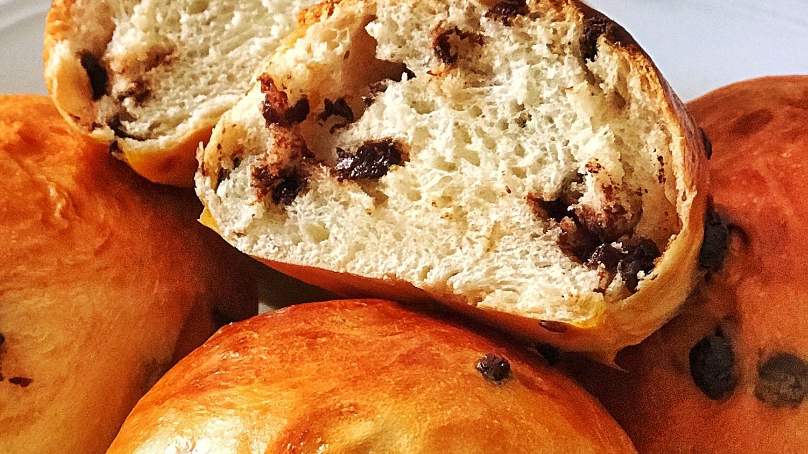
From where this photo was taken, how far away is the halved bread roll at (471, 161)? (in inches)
15 inches.

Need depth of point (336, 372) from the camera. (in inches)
14 inches.

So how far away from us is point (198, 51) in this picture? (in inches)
16 inches.

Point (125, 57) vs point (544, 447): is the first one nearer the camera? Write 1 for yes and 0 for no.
0

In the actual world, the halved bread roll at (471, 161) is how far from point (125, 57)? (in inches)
3 inches.

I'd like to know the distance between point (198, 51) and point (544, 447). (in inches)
4 inches.

